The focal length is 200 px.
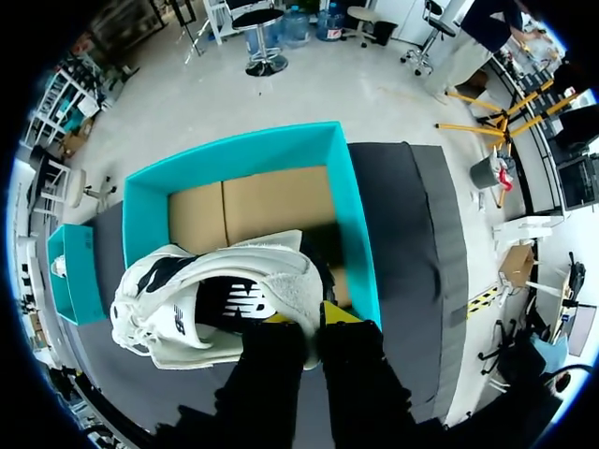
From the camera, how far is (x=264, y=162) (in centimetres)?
31.5

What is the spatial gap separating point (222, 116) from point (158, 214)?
49.98 inches

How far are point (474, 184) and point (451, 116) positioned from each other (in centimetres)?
71.2

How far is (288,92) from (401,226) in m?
1.419

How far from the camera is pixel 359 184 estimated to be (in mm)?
376

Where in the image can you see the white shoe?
[216,303]

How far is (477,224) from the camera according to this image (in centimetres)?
119.0

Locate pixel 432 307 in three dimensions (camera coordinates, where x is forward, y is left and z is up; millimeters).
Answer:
(362, -268, -174)

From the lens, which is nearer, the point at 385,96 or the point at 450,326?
the point at 450,326

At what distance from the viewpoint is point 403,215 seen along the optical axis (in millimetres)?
376

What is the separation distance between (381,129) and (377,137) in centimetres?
9.2

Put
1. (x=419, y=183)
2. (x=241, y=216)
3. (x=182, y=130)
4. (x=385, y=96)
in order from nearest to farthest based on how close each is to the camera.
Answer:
(x=241, y=216)
(x=419, y=183)
(x=182, y=130)
(x=385, y=96)

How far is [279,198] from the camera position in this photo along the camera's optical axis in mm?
359

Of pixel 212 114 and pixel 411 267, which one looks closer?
pixel 411 267

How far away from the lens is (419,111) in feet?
4.207

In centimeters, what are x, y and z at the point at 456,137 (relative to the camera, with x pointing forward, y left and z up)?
(127.4, -126.9, 83.4)

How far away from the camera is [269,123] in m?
1.199

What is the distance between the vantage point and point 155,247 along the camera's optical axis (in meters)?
0.288
